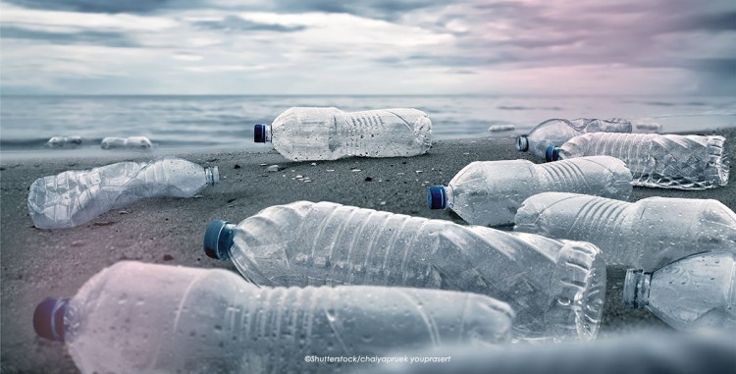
the bottle cap located at (50, 318) range from camera ... 69 cm
the ribbed plastic bottle located at (419, 260) camera distance ... 83 cm
the point at (635, 157)/the beach debris located at (112, 189) farther from lens ... the point at (635, 157)
viewer distance to the point at (356, 313) ... 68 cm
measured distance the bottle cap located at (50, 318) to the ribbed plastic bottle located at (419, 260) ... 31 cm
dist the point at (635, 157) to the beach debris located at (112, 189) ... 71 cm
est. distance the point at (372, 269) to the point at (356, 313) ... 17 cm
